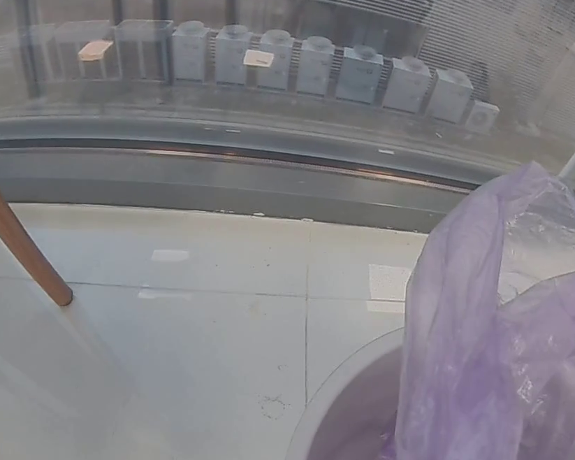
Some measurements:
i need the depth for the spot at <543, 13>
37.7 cm

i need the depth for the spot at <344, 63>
49.4 cm

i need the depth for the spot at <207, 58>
51.2 cm

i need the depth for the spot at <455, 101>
50.0 cm

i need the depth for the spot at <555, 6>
36.4 cm

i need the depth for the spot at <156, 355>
44.4 cm

